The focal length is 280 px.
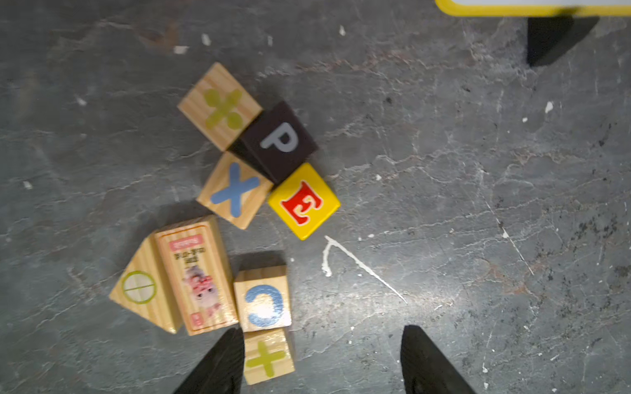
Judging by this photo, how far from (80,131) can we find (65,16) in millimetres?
53

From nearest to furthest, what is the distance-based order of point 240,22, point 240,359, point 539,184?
point 240,359
point 240,22
point 539,184

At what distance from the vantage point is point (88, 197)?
15.8cm

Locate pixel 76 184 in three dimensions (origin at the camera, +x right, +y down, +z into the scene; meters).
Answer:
(-0.132, -0.007, 0.157)

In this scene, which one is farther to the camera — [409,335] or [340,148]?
[340,148]

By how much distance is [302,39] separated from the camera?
148 mm

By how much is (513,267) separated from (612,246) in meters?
0.072

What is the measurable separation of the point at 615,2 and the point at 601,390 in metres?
0.250

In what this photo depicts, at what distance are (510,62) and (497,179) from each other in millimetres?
65

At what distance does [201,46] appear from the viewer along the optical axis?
14.6cm

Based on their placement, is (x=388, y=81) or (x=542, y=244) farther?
(x=542, y=244)

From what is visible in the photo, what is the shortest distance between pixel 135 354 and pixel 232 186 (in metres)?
0.123

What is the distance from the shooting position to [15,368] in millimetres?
176

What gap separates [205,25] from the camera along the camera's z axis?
14.4 cm

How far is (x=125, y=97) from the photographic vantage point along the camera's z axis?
14.9cm

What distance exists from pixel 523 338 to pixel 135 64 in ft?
0.960

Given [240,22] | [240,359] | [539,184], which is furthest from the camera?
[539,184]

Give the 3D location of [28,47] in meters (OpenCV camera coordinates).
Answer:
(-0.145, -0.071, 0.142)

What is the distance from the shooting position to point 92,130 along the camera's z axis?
15.2 centimetres

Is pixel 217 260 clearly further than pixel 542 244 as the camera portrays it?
No

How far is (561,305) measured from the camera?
191 millimetres

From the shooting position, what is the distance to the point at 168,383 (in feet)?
0.604

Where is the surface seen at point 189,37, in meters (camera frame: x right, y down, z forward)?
(-0.066, -0.078, 0.145)
